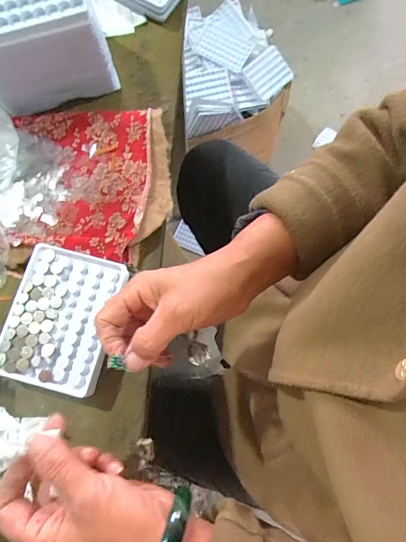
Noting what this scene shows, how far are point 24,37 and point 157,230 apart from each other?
0.685 ft

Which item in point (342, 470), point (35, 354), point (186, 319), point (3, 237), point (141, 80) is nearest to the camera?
point (342, 470)

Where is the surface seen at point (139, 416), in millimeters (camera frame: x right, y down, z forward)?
(-62, 142, 332)

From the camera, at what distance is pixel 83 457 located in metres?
0.24

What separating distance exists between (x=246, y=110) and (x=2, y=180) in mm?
708

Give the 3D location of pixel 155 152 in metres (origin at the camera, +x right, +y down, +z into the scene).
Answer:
(-0.052, -0.127, 0.397)

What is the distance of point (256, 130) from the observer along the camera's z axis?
100.5 centimetres

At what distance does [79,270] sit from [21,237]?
72 mm

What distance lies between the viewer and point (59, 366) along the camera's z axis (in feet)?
1.05

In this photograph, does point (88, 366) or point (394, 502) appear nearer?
point (394, 502)

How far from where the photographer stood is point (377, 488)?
6.89 inches

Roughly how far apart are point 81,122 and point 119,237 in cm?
13.6

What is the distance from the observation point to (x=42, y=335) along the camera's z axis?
324mm

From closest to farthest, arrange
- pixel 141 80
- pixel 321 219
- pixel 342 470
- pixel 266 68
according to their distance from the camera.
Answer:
pixel 342 470, pixel 321 219, pixel 141 80, pixel 266 68

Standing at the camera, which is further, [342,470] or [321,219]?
[321,219]

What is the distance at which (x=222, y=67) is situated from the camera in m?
0.89

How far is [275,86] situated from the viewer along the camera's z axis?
3.049 ft

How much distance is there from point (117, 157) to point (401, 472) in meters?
0.37

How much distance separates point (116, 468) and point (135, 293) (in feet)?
0.43

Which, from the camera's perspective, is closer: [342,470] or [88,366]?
[342,470]

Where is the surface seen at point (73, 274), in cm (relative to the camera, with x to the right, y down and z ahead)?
(-12.8, 0.5, 34.7)

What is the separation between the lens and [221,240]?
59.7cm

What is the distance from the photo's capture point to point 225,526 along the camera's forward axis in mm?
221
